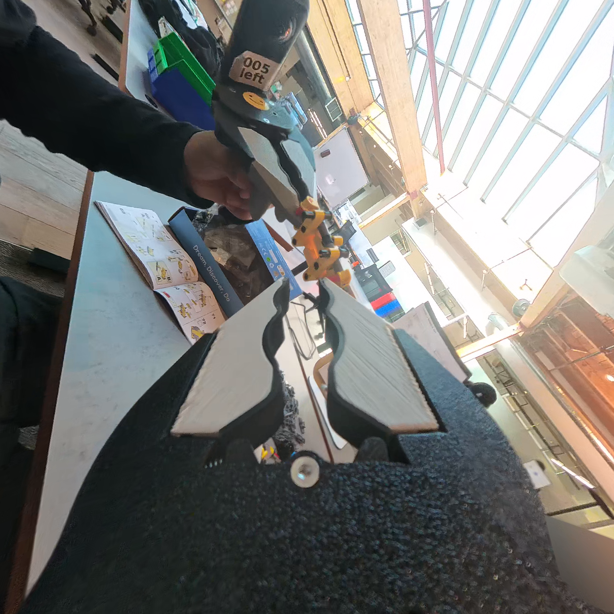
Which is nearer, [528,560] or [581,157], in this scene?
[528,560]

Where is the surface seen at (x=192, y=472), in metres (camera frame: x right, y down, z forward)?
(-0.024, 0.035, 0.055)

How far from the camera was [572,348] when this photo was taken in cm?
484.2

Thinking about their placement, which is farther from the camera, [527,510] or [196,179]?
[196,179]

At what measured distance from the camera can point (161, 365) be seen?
0.41 meters

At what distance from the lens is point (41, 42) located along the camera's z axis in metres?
0.26

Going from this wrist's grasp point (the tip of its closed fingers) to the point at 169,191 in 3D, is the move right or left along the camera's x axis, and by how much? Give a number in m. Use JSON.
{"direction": "left", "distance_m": 0.165}

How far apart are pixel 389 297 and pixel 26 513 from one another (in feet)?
13.29

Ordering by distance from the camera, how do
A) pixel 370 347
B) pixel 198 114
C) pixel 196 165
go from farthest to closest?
pixel 198 114 → pixel 196 165 → pixel 370 347

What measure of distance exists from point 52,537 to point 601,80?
25.217ft

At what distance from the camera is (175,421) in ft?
0.21

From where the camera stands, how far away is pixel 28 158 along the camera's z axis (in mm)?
1142

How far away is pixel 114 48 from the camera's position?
2445 mm

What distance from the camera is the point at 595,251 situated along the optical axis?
2.43 metres

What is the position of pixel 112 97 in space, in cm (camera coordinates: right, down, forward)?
(-21.4, -23.0, 28.3)

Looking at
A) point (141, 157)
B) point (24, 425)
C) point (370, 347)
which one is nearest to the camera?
point (370, 347)

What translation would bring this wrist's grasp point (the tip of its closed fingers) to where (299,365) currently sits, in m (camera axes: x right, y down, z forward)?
(-0.022, 0.197, 0.659)

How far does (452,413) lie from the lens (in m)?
0.07

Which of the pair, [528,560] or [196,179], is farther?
[196,179]

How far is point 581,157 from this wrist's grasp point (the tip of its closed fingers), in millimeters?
7481

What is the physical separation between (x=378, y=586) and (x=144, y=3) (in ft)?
5.91

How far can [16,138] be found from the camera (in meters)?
1.15

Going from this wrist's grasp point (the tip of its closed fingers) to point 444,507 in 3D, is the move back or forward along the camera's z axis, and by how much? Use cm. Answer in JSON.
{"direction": "back", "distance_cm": 10.6}

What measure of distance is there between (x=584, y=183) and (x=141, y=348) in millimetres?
7451

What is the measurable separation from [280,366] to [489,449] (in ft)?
2.20

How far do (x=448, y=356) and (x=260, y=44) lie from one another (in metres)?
0.88

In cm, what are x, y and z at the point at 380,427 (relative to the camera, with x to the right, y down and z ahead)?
(1.8, 3.0, 6.4)
